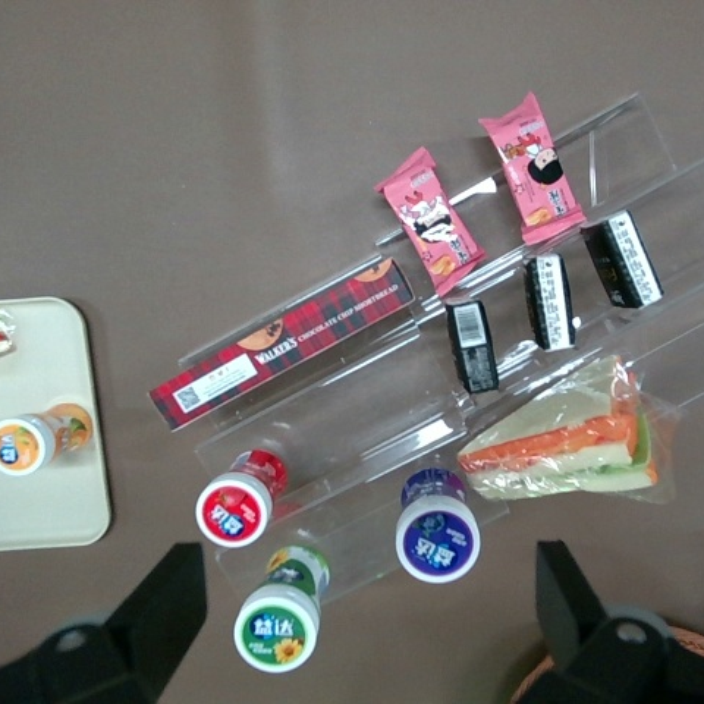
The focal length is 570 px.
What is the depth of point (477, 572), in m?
0.611
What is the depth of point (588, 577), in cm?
61.0
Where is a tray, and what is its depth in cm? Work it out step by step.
Location: (55, 506)
Endpoints: (7, 301), (23, 547)
Size in the image = sqrt((23 - 7)^2 + (547 - 301)^2) = 247 px
True size ≈ 26.5 cm
Depth = focal length * true size / size in the image = 570 * 26.5 / 247 = 61.2 cm
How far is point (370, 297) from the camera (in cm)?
46.4
